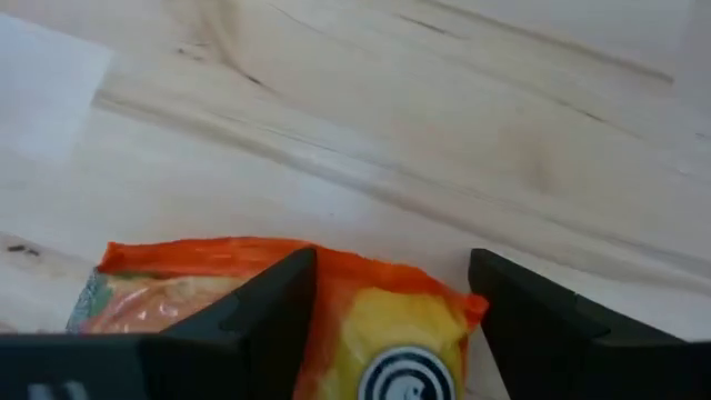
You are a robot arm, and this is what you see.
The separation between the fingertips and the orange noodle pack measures 27mm.
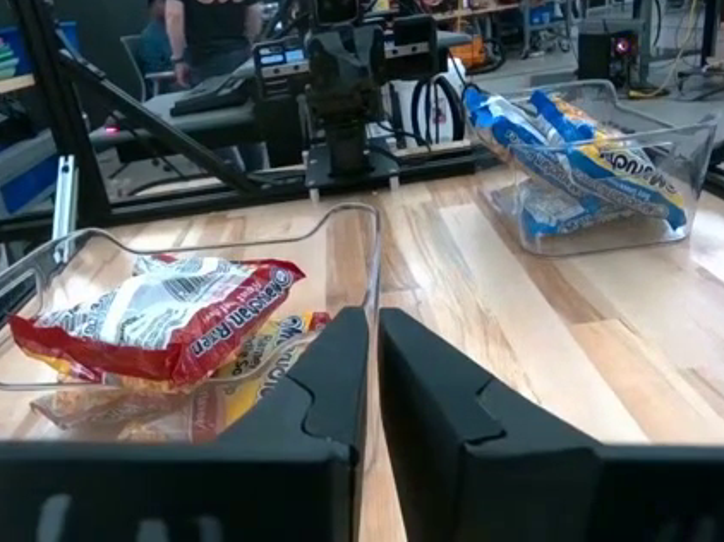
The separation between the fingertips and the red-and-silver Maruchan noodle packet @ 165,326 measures 174mm.
